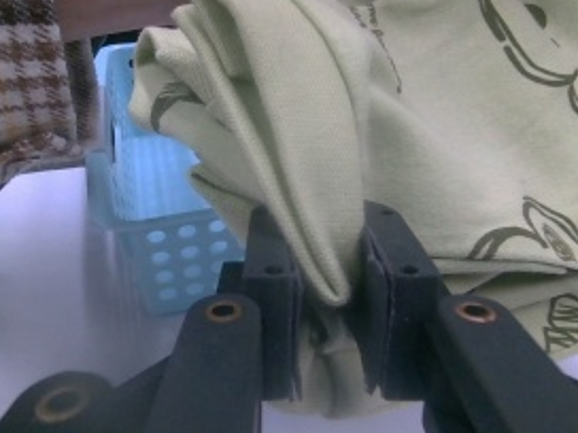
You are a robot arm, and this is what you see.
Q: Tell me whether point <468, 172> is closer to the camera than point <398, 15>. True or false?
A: True.
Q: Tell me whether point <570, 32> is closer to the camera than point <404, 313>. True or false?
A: False.
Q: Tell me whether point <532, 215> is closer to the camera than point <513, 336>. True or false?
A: False.
